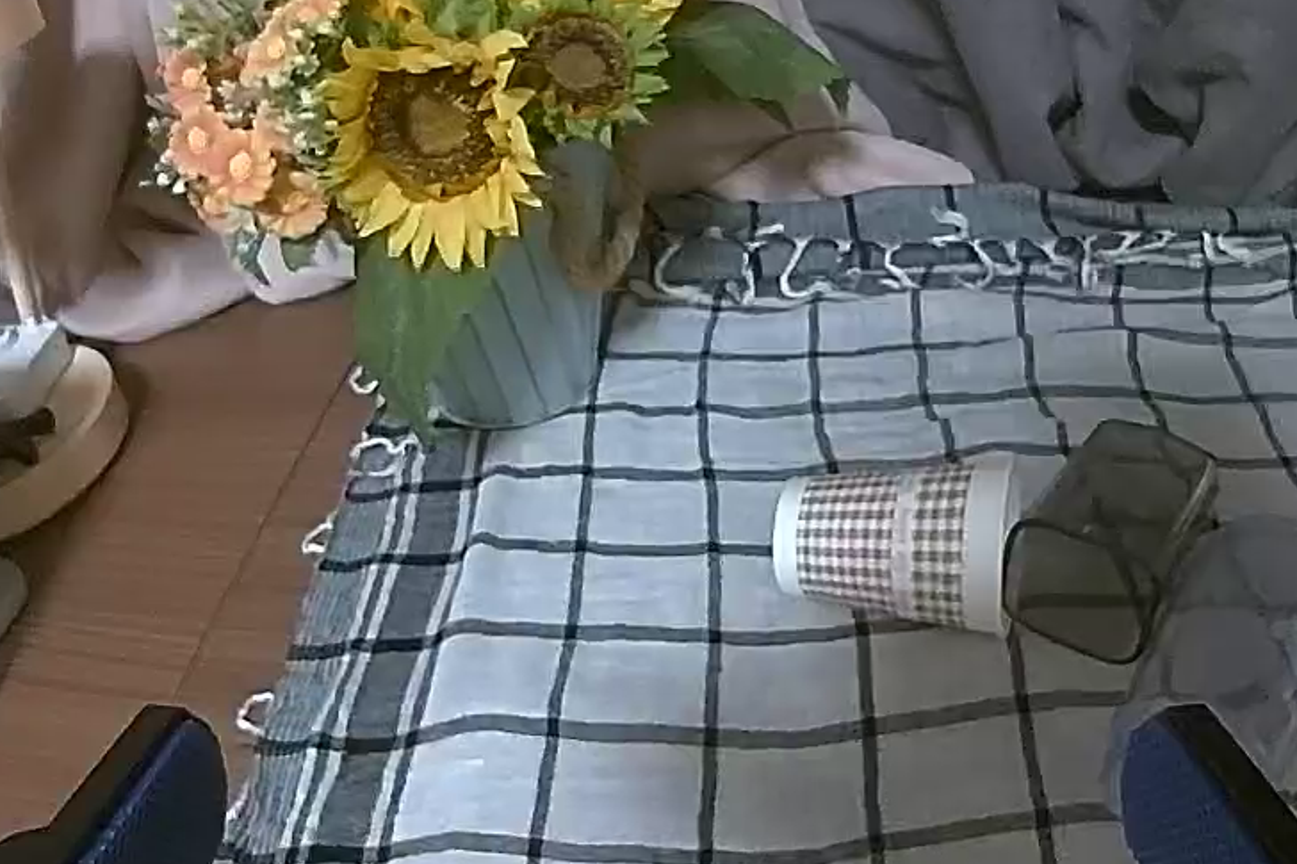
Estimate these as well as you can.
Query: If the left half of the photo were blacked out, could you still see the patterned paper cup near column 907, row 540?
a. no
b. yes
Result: b. yes
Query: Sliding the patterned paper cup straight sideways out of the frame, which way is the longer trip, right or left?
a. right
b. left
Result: b. left
